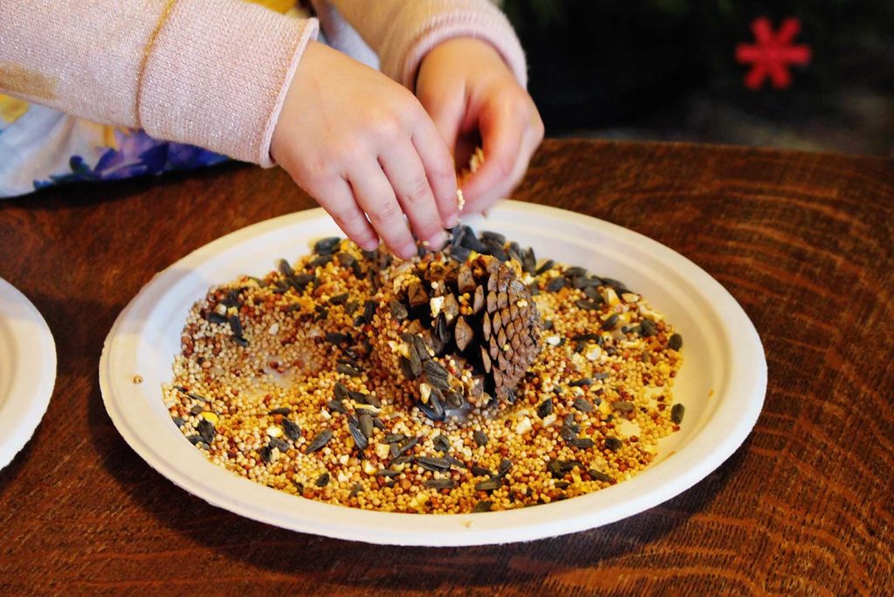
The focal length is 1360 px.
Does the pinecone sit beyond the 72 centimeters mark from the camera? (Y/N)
N

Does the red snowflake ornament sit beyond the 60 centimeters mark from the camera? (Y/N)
Y

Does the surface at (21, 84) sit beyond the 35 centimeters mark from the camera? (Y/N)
Y

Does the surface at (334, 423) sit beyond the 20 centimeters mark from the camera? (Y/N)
Y

